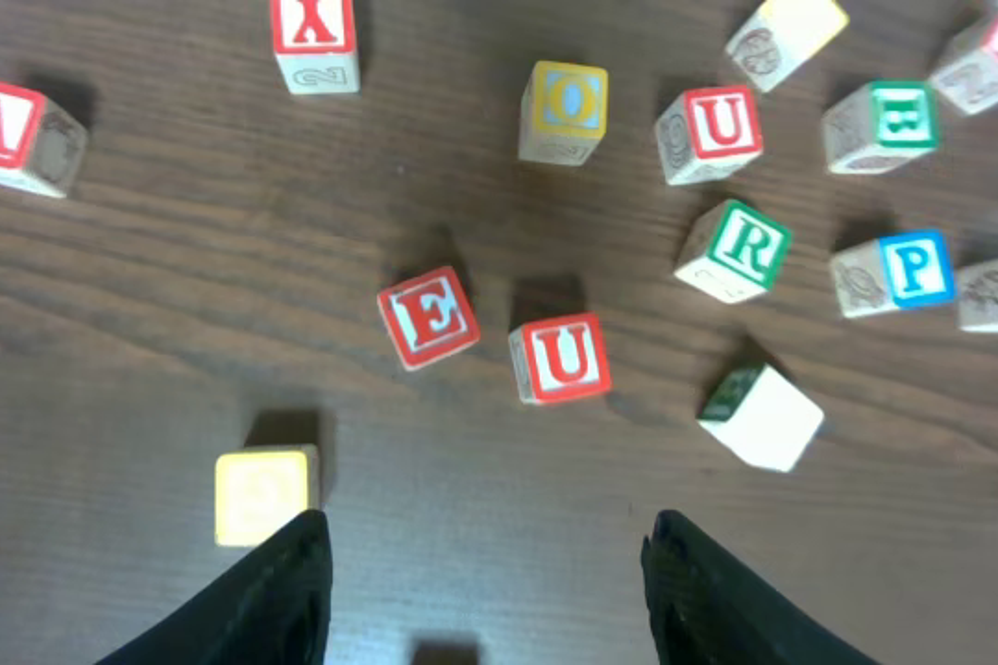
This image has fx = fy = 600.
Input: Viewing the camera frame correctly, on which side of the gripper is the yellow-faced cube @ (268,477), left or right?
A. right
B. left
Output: B
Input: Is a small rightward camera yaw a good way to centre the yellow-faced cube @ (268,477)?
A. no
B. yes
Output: A
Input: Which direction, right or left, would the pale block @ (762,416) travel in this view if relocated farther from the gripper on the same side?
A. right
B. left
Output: A
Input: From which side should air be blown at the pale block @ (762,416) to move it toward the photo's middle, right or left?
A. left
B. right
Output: B
